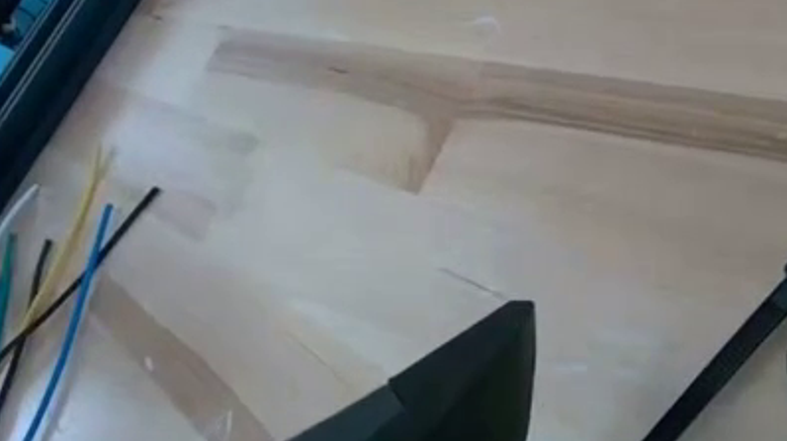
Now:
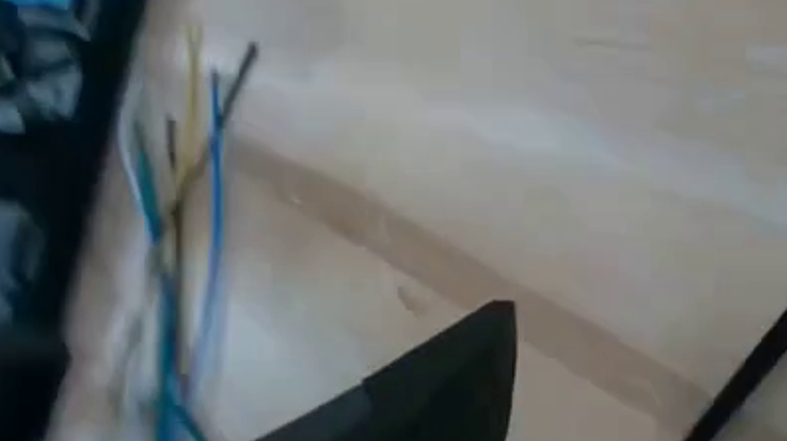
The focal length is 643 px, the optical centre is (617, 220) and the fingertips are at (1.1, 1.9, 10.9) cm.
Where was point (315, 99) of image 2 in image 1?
[201, 259]
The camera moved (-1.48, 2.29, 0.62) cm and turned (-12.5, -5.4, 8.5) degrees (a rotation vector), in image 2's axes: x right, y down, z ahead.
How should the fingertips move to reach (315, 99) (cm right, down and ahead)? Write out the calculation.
In image 1: (201, 259)
Lens distortion: small
With the camera's turn undone = (201, 259) rotated by (12.5, 5.4, -8.5) degrees = (281, 174)
Parallax in y = 174 − 99 = 75 px
Pixels from centre = 174 − 220 = -46 px
Depth = (focal length × move down − pixels from centre × move ahead) / parallax = (643 × 2.29 − (-46) × 0.62) / 75 = (1472.47 − (-28.52)) / 75 = 1500.99 / 75 = 20.0 cm
Right of the camera = (x − centre x) × depth / focal length = (315 − 617) × 20.0 / 643 = -9.4 cm
Down from the camera = (y − centre y) × depth / focal length = (99 − 220) × 20.0 / 643 = -3.8 cm
Offset = (right, down, depth) − fingertips = (-9.4, -3.8, 20.0) − (1.1, 1.9, 10.9) = (-10.5, -5.7, 9.1) cm
Would the fingertips close on that exact spot? no
